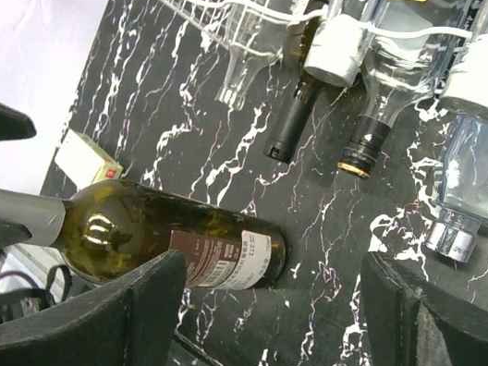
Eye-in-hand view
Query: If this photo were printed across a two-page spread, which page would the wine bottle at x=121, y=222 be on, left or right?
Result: Left
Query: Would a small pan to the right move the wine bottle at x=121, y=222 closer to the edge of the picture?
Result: Yes
